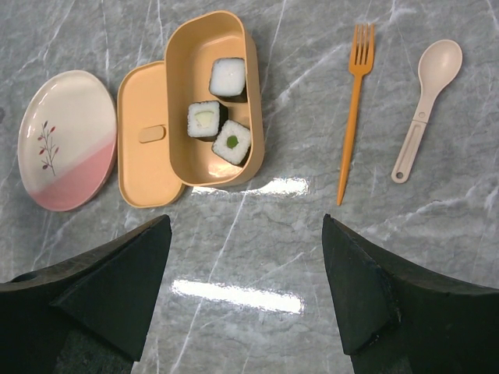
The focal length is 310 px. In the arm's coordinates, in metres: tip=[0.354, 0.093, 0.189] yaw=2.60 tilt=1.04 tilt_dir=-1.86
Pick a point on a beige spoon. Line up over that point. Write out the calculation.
Beige spoon: pixel (440, 61)
Spot straight below the gripper: (320, 221)
Gap right in the image ≈ 0.114 m
Gap up in the image ≈ 0.143 m
Image right, in the arm's axes = (cos(yaw), sin(yaw)) = (cos(2.60), sin(2.60)) = (-0.857, 0.516)
Image up, in the arm's axes = (-sin(yaw), cos(yaw)) = (-0.516, -0.857)
Move = gap right × image right + gap up × image up = 0.114 × (-0.857, 0.516) + 0.143 × (-0.516, -0.857) = (-0.171, -0.064) m
Goal = tip + move = (0.354, 0.093) + (-0.171, -0.064) = (0.183, 0.029) m
Length of the move = √((-0.171)² + (-0.064)²) = 0.183 m
Lined up before the move (within 0.02 m)? 0.183 ≥ 0.02, so no
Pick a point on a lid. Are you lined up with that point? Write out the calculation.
Lid: pixel (150, 185)
Spot straight below the gripper: (320, 221)
Gap right in the image ≈ -0.212 m
Gap up in the image ≈ 0.044 m
Image right, in the arm's axes = (cos(yaw), sin(yaw)) = (cos(2.60), sin(2.60)) = (-0.857, 0.516)
Image up, in the arm's axes = (-sin(yaw), cos(yaw)) = (-0.516, -0.857)
Move = gap right × image right + gap up × image up = -0.212 × (-0.857, 0.516) + 0.044 × (-0.516, -0.857) = (0.159, -0.147) m
Goal = tip + move = (0.354, 0.093) + (0.159, -0.147) = (0.513, -0.054) m
Length of the move = √(0.159² + (-0.147)²) = 0.217 m
Lined up (within 0.02 m)? 0.217 ≥ 0.02, so no
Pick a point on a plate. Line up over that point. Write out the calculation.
Plate: pixel (66, 143)
Spot straight below the gripper: (320, 221)
Gap right in the image ≈ -0.369 m
Gap up in the image ≈ 0.112 m
Image right, in the arm's axes = (cos(yaw), sin(yaw)) = (cos(2.60), sin(2.60)) = (-0.857, 0.516)
Image up, in the arm's axes = (-sin(yaw), cos(yaw)) = (-0.516, -0.857)
Move = gap right × image right + gap up × image up = -0.369 × (-0.857, 0.516) + 0.112 × (-0.516, -0.857) = (0.258, -0.286) m
Goal = tip + move = (0.354, 0.093) + (0.258, -0.286) = (0.612, -0.193) m
Length of the move = √(0.258² + (-0.286)²) = 0.385 m
Lined up before the move (within 0.02 m)? 0.385 ≥ 0.02, so no
